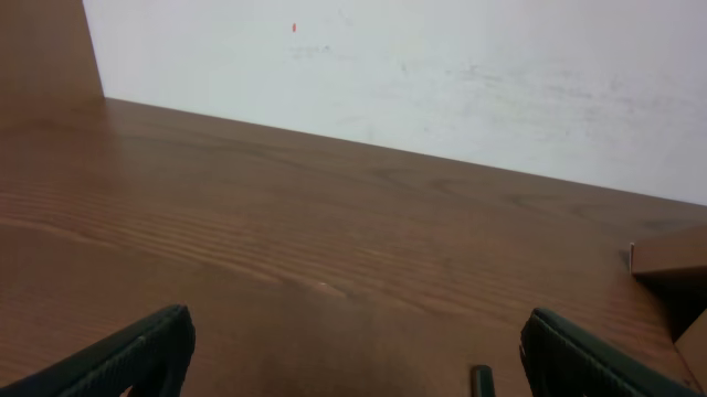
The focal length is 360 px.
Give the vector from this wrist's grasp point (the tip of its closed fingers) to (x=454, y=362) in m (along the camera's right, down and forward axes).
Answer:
(0.079, 0.096, 0.188)

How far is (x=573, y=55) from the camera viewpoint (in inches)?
20.47

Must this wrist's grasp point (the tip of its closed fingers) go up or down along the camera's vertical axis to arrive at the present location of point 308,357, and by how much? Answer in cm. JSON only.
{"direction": "down", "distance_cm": 8.7}

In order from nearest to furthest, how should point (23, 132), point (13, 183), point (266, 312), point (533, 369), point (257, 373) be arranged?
point (533, 369), point (257, 373), point (266, 312), point (13, 183), point (23, 132)

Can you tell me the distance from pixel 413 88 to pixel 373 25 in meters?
0.115

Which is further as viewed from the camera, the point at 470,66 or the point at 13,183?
the point at 470,66

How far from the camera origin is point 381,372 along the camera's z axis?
26.9cm

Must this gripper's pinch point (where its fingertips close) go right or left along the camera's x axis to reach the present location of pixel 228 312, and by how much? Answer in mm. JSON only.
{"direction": "left", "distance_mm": 106}

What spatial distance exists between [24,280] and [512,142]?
0.640m

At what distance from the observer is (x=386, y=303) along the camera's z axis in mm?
328

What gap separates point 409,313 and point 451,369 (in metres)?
0.059

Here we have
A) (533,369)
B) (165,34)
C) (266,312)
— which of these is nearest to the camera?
(533,369)

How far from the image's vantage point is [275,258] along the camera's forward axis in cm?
36.2

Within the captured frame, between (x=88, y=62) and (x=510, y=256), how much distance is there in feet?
2.533

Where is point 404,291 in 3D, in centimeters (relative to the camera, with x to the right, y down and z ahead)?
(4.7, 8.9, 34.4)

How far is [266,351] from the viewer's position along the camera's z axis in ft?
0.893

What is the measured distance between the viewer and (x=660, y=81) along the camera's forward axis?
0.516 metres

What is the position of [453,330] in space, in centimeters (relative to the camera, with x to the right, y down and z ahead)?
(8.5, 11.4, 31.1)

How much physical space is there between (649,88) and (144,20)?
2.663 feet

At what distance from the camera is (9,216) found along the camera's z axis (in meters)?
0.369

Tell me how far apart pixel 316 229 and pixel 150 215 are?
186mm

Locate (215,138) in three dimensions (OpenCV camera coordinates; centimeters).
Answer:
(-23.2, -10.1, 59.3)

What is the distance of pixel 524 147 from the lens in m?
0.600

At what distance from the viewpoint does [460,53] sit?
1.792 feet

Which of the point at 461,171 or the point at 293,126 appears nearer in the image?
the point at 461,171

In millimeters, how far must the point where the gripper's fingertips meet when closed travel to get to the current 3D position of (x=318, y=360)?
199
